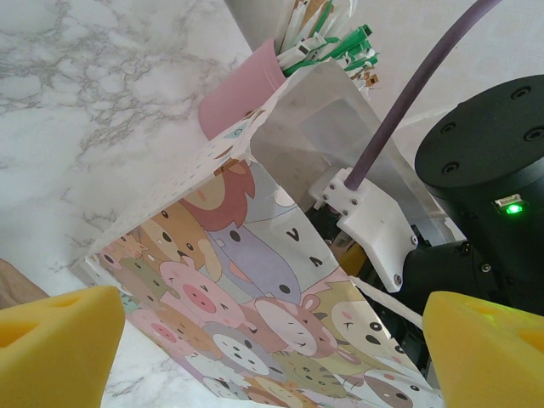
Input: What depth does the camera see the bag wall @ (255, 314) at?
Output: That's 19.8cm.
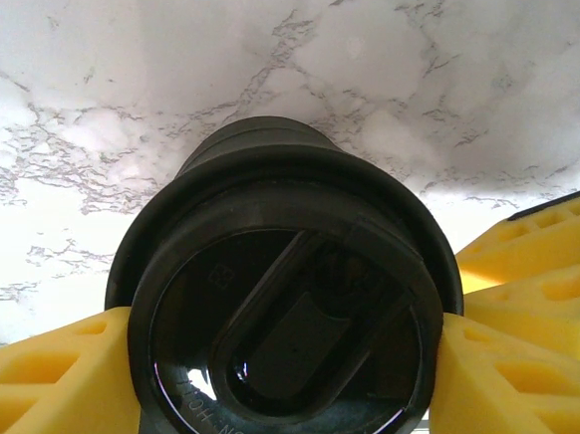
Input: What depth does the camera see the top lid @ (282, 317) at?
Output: That's 7.8cm.
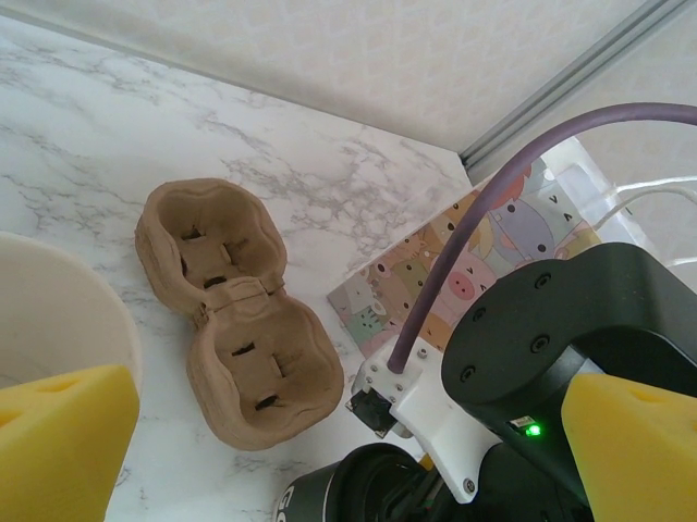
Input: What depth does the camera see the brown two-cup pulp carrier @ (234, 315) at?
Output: That's 31.8cm.
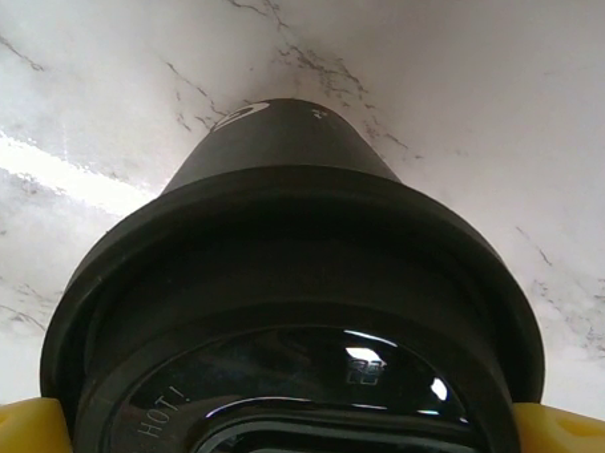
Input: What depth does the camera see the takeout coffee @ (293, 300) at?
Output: That's 6.7cm.
